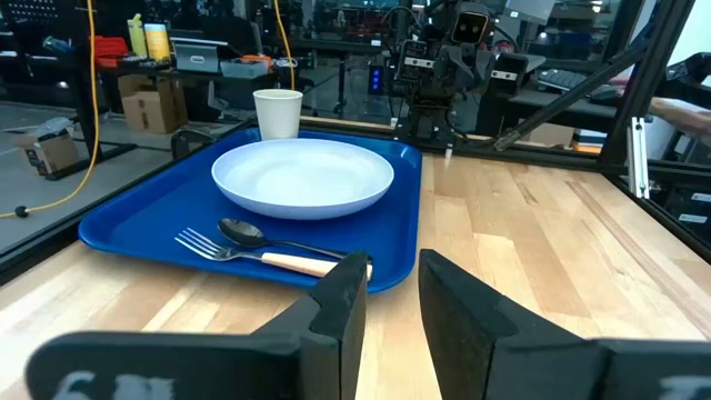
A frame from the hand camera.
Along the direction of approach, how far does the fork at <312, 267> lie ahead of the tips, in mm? That'd be 206 millimetres.
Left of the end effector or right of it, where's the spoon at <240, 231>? It's left for the spoon at <240, 231>.
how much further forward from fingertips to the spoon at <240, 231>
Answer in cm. It's 25.0 centimetres.
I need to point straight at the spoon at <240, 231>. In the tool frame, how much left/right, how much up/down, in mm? Move 136 millimetres to the left and 102 millimetres down.
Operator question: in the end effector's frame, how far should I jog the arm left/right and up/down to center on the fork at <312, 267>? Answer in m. The sideways and vertical offset from the gripper's axis to the fork at <312, 267> is 0.055 metres to the left and 0.119 metres down.
